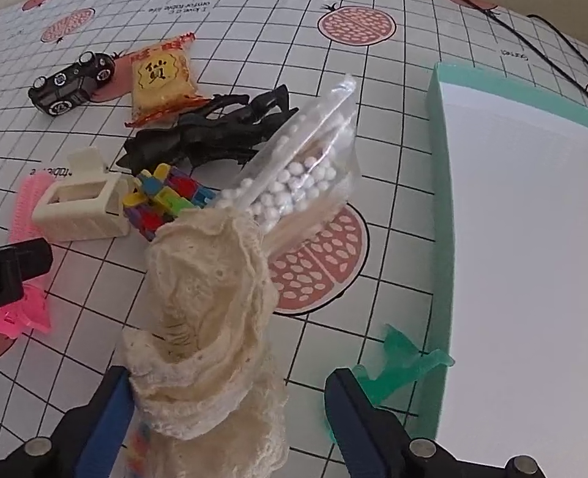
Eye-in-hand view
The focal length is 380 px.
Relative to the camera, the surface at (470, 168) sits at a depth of 8.2 inches.
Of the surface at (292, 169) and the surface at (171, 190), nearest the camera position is the surface at (292, 169).
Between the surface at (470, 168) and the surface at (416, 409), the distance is 5.5 inches.
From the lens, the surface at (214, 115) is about 9.4 inches away.
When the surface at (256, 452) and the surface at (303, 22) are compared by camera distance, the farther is the surface at (303, 22).
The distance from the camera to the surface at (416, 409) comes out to 6.2 inches.
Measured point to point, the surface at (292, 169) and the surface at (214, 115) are 5.0 inches apart.
